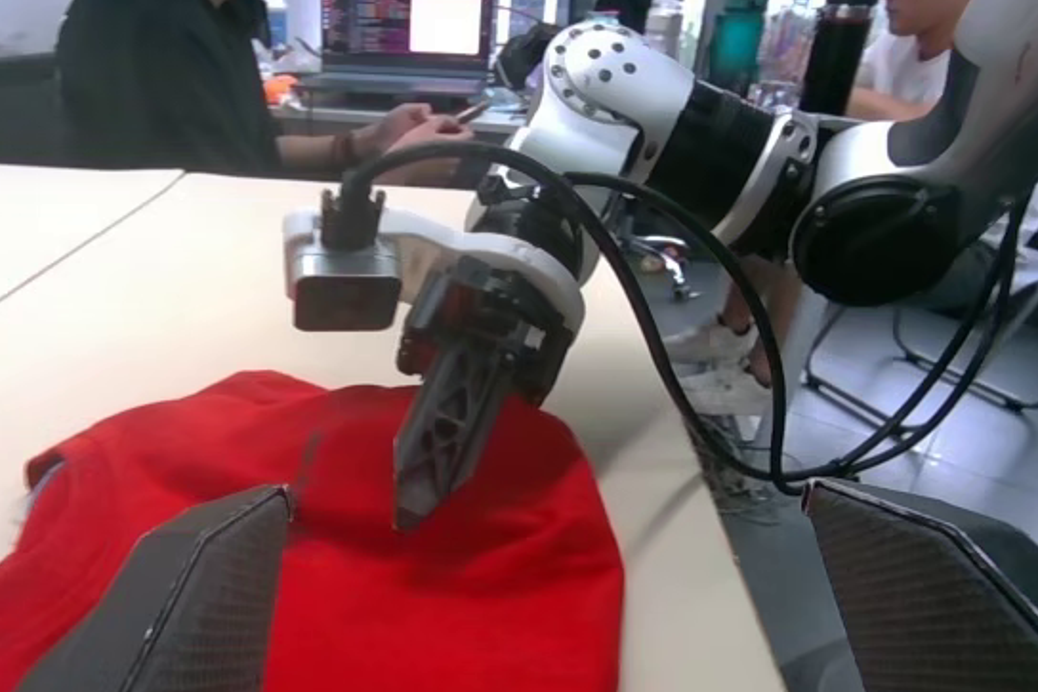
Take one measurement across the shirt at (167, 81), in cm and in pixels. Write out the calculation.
Physical size ≈ 24.6 cm
Edges: (60, 81), (260, 81)
Apparent size = 260 - 60 = 200 px
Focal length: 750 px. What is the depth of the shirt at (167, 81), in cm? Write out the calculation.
Distance = focal length * physical size / apparent size = 750 * 24.6 / 200 = 92.2 cm
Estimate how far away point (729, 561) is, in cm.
26.5
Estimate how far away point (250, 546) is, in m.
0.09
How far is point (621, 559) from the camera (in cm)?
25.7
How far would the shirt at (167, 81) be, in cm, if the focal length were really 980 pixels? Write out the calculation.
Distance = focal length * physical size / apparent size = 980 * 24.6 / 200 = 120.5 cm
